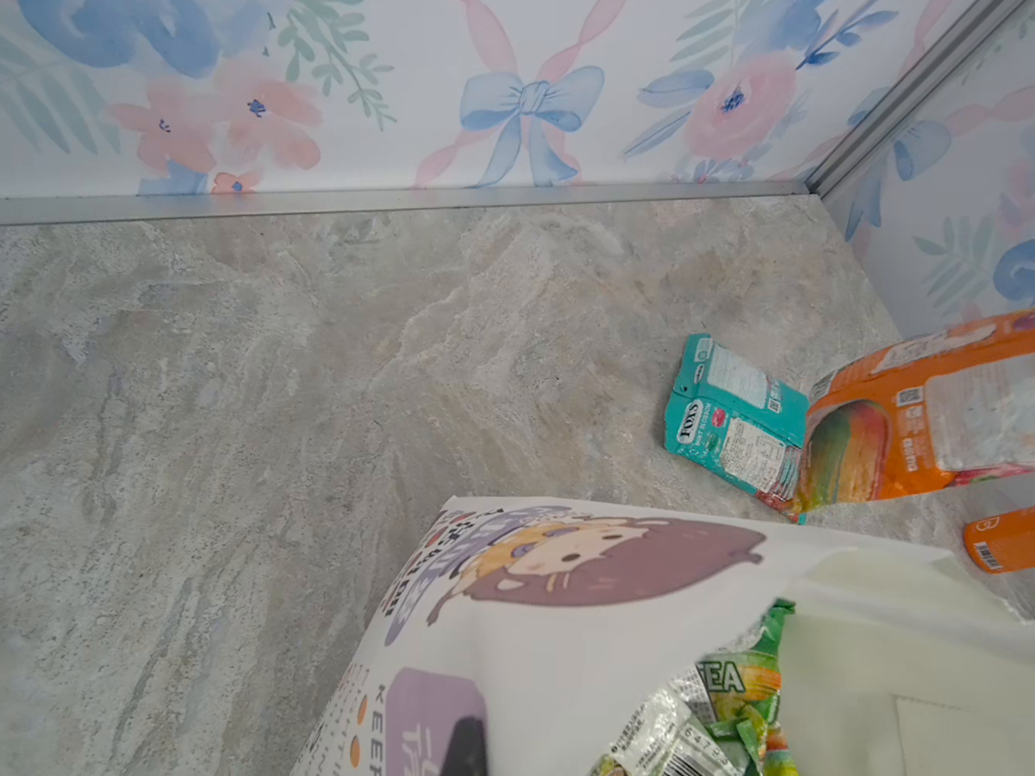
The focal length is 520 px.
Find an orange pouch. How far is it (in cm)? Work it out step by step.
Location: (968, 403)
Edges: (976, 321), (992, 477)
Size in pixels = √((992 − 976)² + (477 − 321)²) = 157 px
Physical size ≈ 10.1 cm
Distance from the camera = focal length × physical size ÷ size in pixels = 520 × 10.1 ÷ 157 = 33.5 cm
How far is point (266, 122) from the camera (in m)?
0.417
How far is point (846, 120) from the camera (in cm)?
68.1
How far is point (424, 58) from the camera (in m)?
0.420
